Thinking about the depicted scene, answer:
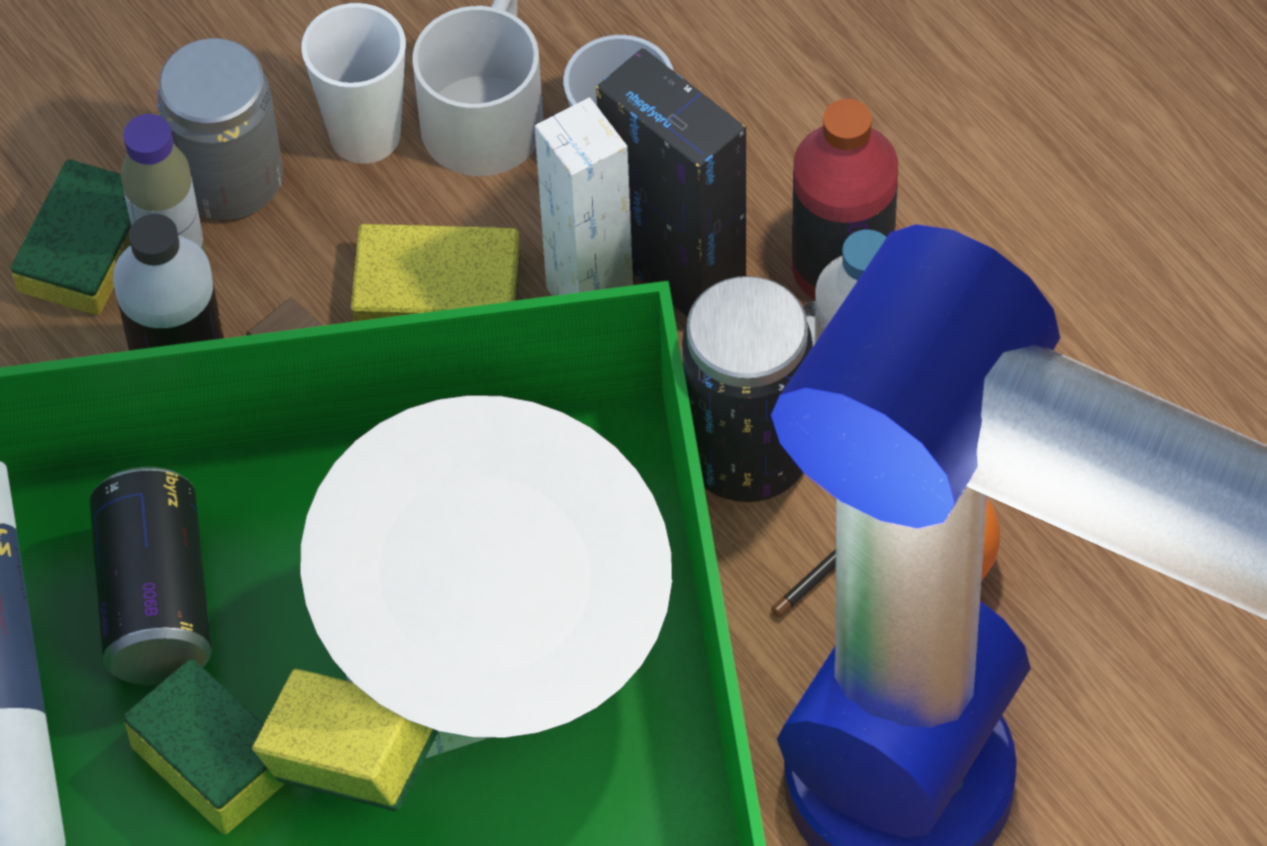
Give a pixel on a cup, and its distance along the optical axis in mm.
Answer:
[357,78], 2822 mm

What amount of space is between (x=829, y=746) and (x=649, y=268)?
429 millimetres

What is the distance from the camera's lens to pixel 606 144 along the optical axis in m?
2.604

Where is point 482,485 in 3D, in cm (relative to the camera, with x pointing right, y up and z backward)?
(-9.1, -3.8, -257.1)

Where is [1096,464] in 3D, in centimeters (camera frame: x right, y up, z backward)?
(23.3, -2.1, -213.8)

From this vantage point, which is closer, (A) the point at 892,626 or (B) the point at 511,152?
(A) the point at 892,626

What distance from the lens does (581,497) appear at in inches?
101.17

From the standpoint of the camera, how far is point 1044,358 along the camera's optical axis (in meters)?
2.161

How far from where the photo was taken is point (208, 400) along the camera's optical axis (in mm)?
2656

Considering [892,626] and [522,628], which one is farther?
[522,628]

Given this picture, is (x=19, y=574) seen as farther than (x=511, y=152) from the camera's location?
No

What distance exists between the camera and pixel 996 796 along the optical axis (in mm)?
2530

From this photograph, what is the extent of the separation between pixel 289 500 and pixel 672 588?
0.251 m

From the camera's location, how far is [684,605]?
8.659ft

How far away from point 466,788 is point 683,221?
0.382 metres

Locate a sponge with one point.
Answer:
[75, 240]

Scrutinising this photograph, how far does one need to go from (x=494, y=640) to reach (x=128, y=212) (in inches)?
17.23

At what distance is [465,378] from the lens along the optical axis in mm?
2676

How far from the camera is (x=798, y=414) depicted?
216.0 centimetres
